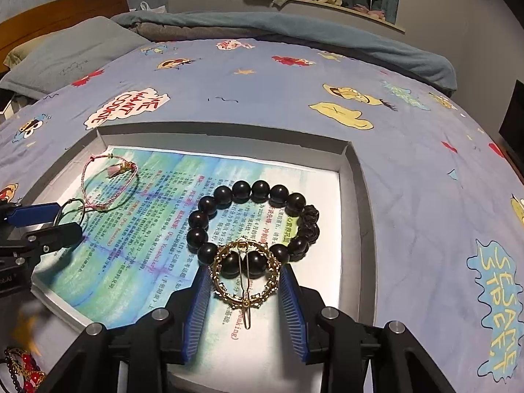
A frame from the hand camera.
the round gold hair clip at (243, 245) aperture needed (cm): 4.0
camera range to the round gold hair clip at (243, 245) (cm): 13.3
